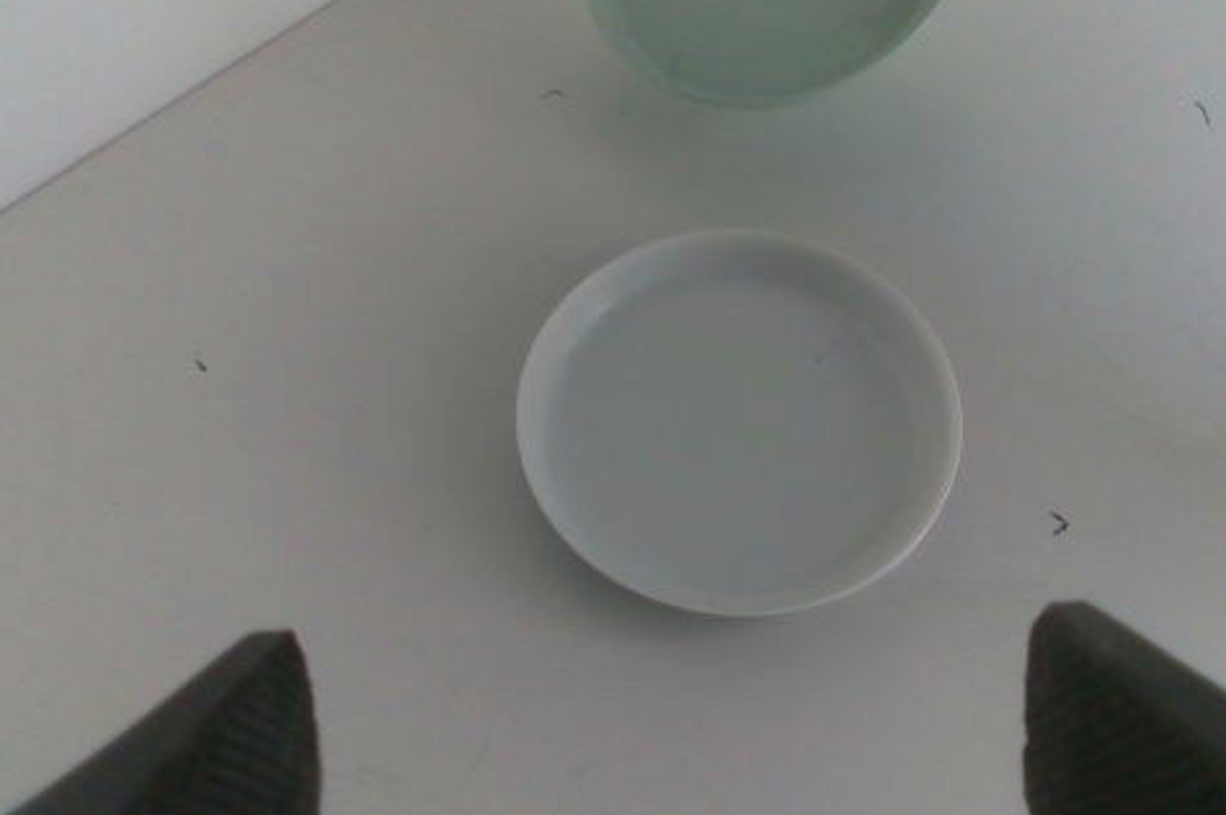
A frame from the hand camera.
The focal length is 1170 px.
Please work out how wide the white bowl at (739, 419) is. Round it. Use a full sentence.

Width-wise, the white bowl at (739, 419) comes in at 19 cm.

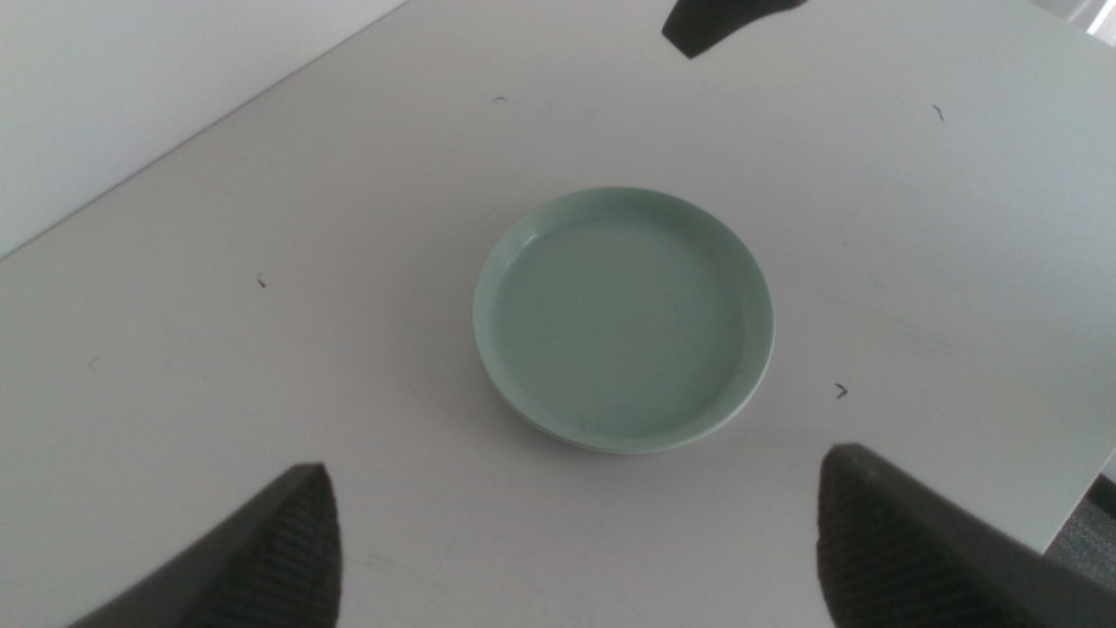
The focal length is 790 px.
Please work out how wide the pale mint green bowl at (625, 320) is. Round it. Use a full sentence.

Width-wise, the pale mint green bowl at (625, 320) comes in at 19 cm.

